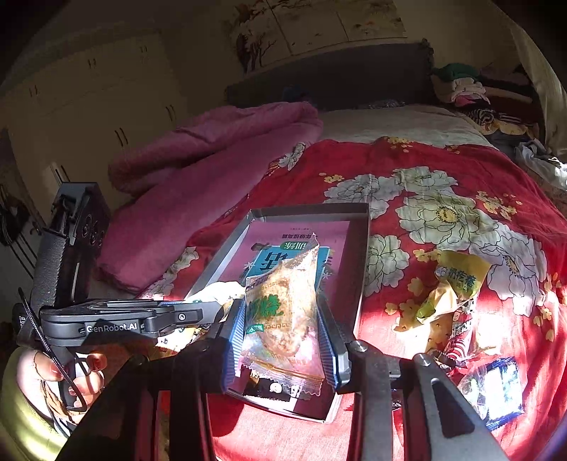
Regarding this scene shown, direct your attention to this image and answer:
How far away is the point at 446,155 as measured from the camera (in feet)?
1.348

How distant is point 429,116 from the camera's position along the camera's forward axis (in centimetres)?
80.9

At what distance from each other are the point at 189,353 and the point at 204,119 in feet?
3.137

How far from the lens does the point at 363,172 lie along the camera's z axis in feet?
1.513

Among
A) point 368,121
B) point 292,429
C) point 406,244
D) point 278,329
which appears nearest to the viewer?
point 278,329

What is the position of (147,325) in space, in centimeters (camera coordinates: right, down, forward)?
(-8.0, 4.6, 10.6)

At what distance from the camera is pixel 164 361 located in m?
0.069

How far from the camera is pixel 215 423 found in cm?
16.3

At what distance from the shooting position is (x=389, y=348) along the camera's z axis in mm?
174

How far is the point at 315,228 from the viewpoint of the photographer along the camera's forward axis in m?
0.348

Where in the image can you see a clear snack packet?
(284, 305)

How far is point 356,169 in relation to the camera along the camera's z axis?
19.18 inches

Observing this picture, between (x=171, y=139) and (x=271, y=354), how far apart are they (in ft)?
2.764

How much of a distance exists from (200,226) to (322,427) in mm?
431

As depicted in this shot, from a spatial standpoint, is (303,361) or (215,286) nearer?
(303,361)

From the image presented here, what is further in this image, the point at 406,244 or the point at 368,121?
the point at 368,121

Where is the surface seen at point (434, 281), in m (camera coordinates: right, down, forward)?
(0.175, 0.038, 0.201)

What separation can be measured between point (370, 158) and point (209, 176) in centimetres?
43.8
